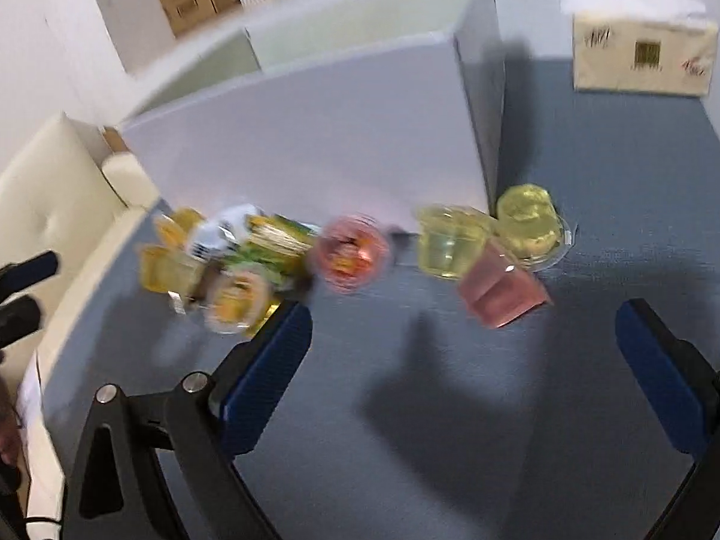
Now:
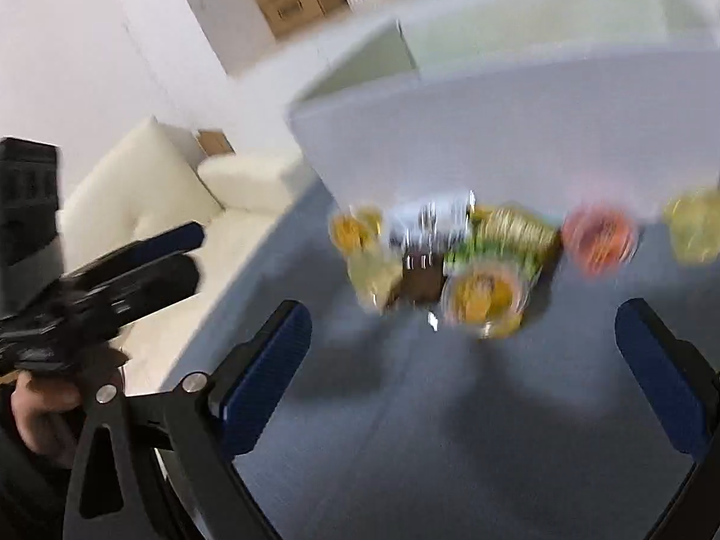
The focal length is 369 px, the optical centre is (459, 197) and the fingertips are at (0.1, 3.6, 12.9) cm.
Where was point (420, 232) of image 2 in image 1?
[220, 238]
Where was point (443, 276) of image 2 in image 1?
[217, 280]
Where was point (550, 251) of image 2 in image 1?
[305, 260]
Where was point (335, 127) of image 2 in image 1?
[164, 134]
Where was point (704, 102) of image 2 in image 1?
[445, 105]
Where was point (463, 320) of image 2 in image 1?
[221, 322]
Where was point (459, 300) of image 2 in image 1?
[215, 303]
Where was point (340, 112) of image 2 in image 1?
[167, 119]
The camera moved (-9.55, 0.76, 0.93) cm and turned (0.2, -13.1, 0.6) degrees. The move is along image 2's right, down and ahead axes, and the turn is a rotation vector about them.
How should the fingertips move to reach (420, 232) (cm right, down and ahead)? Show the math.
Same point in image 1: (220, 238)
Lens distortion: too large to triangulate
Depth by eye: about 25.6 cm
Right of the camera = (x - centre x) * depth / focal length = (420 - 459) * 25.6 / 369 = -2.7 cm
Down from the camera = (y - centre y) * depth / focal length = (232 - 197) * 25.6 / 369 = 2.4 cm
From the fingertips = (right, down, depth) - fingertips = (-2.7, 2.4, 25.6) - (0.1, 3.6, 12.9) = (-2.8, -1.2, 12.7) cm
Between the fingers? no
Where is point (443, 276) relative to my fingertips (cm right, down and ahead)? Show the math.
Same point in image 1: (217, 280)
Lens distortion: too large to triangulate
Depth by eye: about 22.2 cm
Right of the camera = (x - centre x) * depth / focal length = (443 - 459) * 22.2 / 369 = -1.0 cm
Down from the camera = (y - centre y) * depth / focal length = (276 - 197) * 22.2 / 369 = 4.8 cm
From the fingertips = (right, down, depth) - fingertips = (-1.0, 4.8, 22.2) - (0.1, 3.6, 12.9) = (-1.1, 1.2, 9.3) cm
Between the fingers? no
